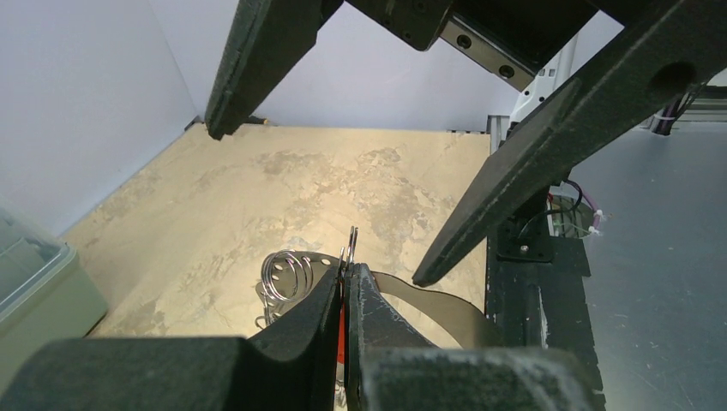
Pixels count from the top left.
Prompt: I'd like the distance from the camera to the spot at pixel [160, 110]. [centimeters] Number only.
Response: 85.7

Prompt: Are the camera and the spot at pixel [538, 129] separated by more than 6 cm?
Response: Yes

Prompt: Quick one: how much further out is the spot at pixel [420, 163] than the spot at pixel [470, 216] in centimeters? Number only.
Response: 58.7

